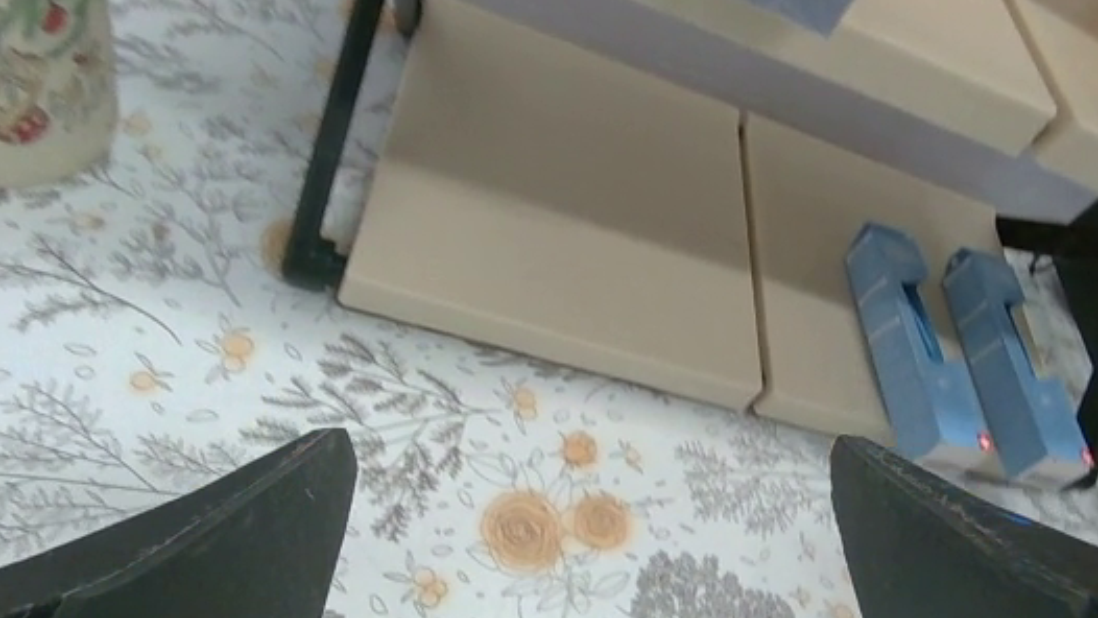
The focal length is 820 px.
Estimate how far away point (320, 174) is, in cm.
38.3
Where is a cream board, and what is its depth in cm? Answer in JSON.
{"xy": [556, 209], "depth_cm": 46.4}
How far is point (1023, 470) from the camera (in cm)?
47.3
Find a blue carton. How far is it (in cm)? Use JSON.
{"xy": [1028, 408], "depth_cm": 48.3}
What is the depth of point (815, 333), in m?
0.49
